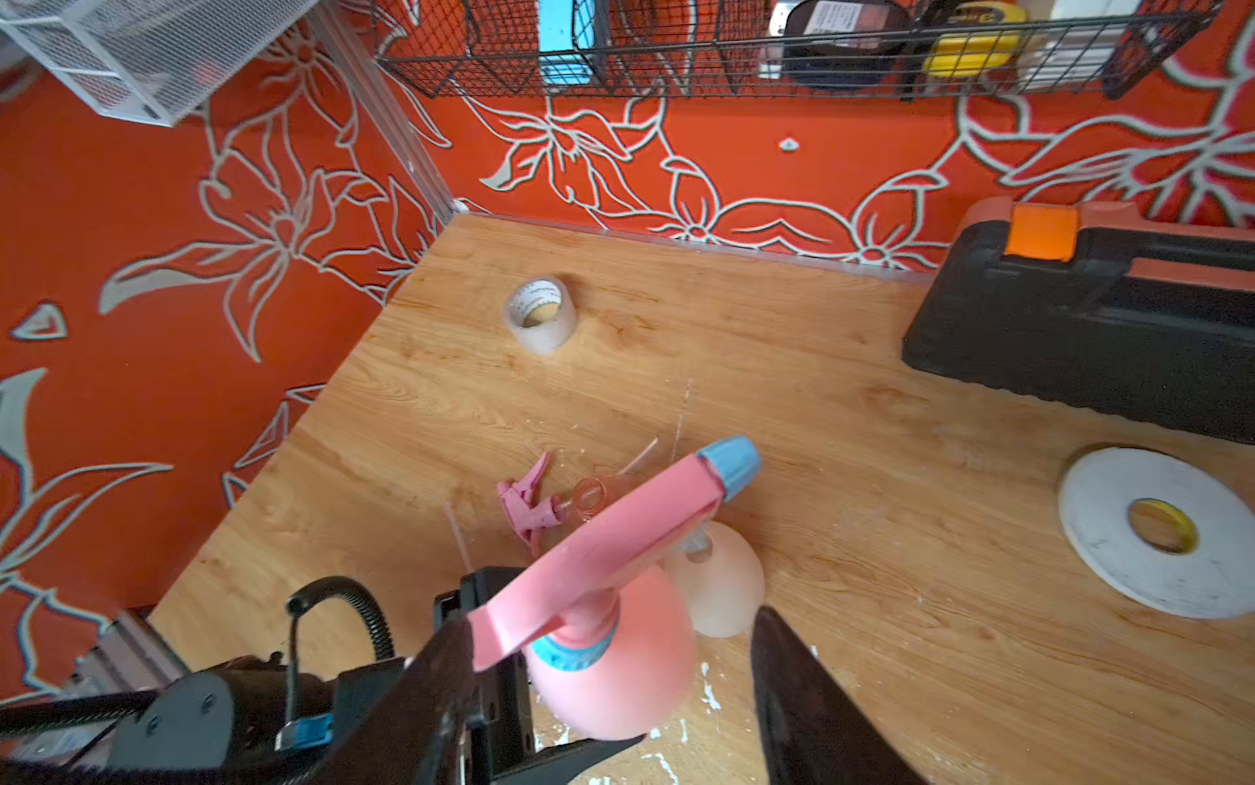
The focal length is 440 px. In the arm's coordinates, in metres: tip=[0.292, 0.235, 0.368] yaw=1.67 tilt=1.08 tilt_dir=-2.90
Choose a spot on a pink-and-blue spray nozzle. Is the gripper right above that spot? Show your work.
Pink-and-blue spray nozzle: pixel (631, 529)
Going straight down, the gripper lands at: (689, 675)
Offset right in the picture ≈ 0.001 m
Offset up in the picture ≈ 0.024 m
Picture right, in the arm's axes = (cos(yaw), sin(yaw)) = (cos(1.67), sin(1.67)) = (-0.099, 0.995)
Picture up, in the arm's axes = (-sin(yaw), cos(yaw)) = (-0.995, -0.099)
Move = offset right × picture right + offset up × picture up = 0.001 × (-0.099, 0.995) + 0.024 × (-0.995, -0.099) = (-0.024, -0.001) m
Target = tip + move = (0.292, 0.235) + (-0.024, -0.001) = (0.268, 0.234) m
Length of the move = √((-0.024)² + (-0.001)²) = 0.024 m
Lined up (within 0.02 m)? 0.024 ≥ 0.02, so no
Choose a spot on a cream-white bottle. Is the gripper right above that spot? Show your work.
Cream-white bottle: pixel (719, 583)
Going straight down, the gripper lands at: (689, 675)
Offset right in the picture ≈ 0.017 m
Offset up in the picture ≈ 0.055 m
Picture right, in the arm's axes = (cos(yaw), sin(yaw)) = (cos(1.67), sin(1.67)) = (-0.099, 0.995)
Picture up, in the arm's axes = (-sin(yaw), cos(yaw)) = (-0.995, -0.099)
Move = offset right × picture right + offset up × picture up = 0.017 × (-0.099, 0.995) + 0.055 × (-0.995, -0.099) = (-0.056, 0.011) m
Target = tip + move = (0.292, 0.235) + (-0.056, 0.011) = (0.236, 0.246) m
Length of the move = √((-0.056)² + 0.011²) = 0.057 m
Lined up (within 0.02 m)? 0.057 ≥ 0.02, so no
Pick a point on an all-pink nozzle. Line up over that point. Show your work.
All-pink nozzle: pixel (526, 506)
Going straight down, the gripper lands at: (689, 675)
Offset right in the picture ≈ -0.186 m
Offset up in the picture ≈ 0.158 m
Picture right, in the arm's axes = (cos(yaw), sin(yaw)) = (cos(1.67), sin(1.67)) = (-0.099, 0.995)
Picture up, in the arm's axes = (-sin(yaw), cos(yaw)) = (-0.995, -0.099)
Move = offset right × picture right + offset up × picture up = -0.186 × (-0.099, 0.995) + 0.158 × (-0.995, -0.099) = (-0.139, -0.201) m
Target = tip + move = (0.292, 0.235) + (-0.139, -0.201) = (0.153, 0.034) m
Length of the move = √((-0.139)² + (-0.201)²) = 0.244 m
Lined up to begin with (within 0.02 m)? 0.244 ≥ 0.02, so no
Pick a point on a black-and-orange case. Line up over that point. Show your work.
Black-and-orange case: pixel (1087, 326)
Going straight down, the gripper lands at: (689, 675)
Offset right in the picture ≈ 0.302 m
Offset up in the picture ≈ 0.207 m
Picture right, in the arm's axes = (cos(yaw), sin(yaw)) = (cos(1.67), sin(1.67)) = (-0.099, 0.995)
Picture up, in the arm's axes = (-sin(yaw), cos(yaw)) = (-0.995, -0.099)
Move = offset right × picture right + offset up × picture up = 0.302 × (-0.099, 0.995) + 0.207 × (-0.995, -0.099) = (-0.236, 0.280) m
Target = tip + move = (0.292, 0.235) + (-0.236, 0.280) = (0.056, 0.515) m
Length of the move = √((-0.236)² + 0.280²) = 0.366 m
Lined up to begin with (within 0.02 m)? 0.366 ≥ 0.02, so no
